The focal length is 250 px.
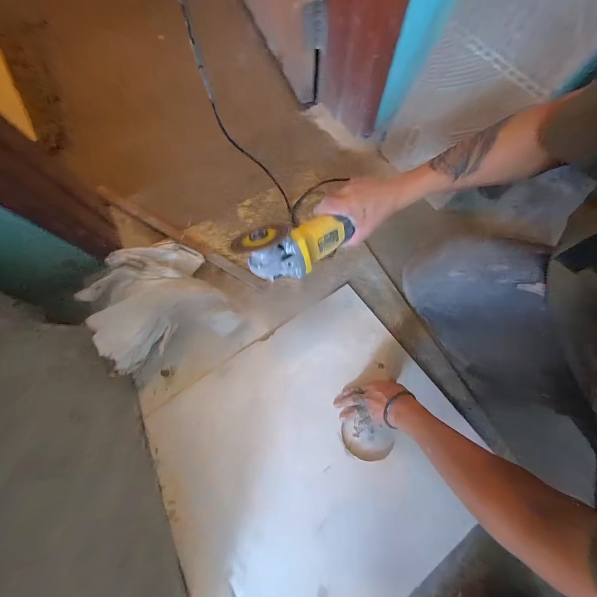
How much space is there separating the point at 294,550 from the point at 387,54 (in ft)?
3.894

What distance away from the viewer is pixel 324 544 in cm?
54.4

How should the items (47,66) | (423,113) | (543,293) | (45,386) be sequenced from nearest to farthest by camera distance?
(543,293) < (45,386) < (423,113) < (47,66)

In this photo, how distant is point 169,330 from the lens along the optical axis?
0.575 meters

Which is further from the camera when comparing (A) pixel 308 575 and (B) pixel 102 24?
(B) pixel 102 24

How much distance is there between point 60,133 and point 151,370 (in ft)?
3.365

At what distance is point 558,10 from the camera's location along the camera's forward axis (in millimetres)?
430

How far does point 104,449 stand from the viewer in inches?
19.51

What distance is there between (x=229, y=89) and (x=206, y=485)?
47.49 inches

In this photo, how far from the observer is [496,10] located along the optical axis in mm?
474

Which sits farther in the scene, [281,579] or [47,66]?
[47,66]

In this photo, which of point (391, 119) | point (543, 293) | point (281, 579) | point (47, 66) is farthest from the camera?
point (47, 66)

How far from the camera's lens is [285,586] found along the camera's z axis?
51.2 cm

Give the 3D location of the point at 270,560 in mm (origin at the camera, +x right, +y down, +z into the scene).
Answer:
(-57, 545, 522)

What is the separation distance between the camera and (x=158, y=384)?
616 mm

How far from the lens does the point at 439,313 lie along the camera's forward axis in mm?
320

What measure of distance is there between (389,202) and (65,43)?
4.395 feet

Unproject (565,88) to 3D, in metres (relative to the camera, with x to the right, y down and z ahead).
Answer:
(0.483, -0.379, 0.454)

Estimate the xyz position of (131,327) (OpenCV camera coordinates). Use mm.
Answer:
(-361, 63, 543)

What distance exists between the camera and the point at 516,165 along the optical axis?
352 millimetres

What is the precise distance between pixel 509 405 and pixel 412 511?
324mm

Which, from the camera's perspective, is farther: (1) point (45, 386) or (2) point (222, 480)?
(2) point (222, 480)

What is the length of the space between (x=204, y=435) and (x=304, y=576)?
1.161 ft
